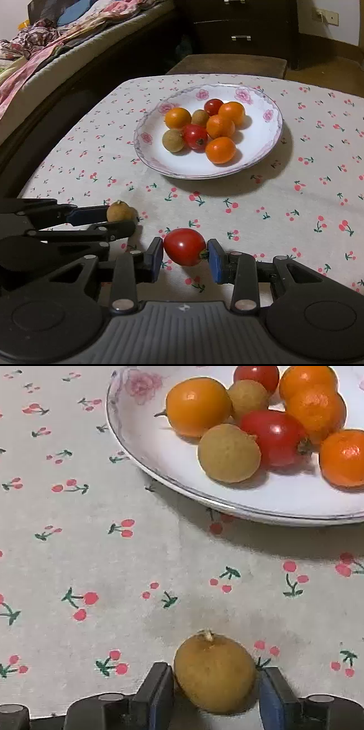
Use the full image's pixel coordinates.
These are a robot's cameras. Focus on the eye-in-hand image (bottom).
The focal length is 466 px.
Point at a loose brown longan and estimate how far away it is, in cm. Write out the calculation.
Location: (215, 674)
Edge pixels: (183, 641), (248, 705)
Size in pixels = √((248 - 183)² + (705 - 641)²) = 91 px
Real size ≈ 3.1 cm
Depth = focal length × real size / size in pixels = 466 × 3.1 / 91 = 15.9 cm
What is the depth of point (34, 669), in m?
0.17
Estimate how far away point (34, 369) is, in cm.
31.3
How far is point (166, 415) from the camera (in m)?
0.24
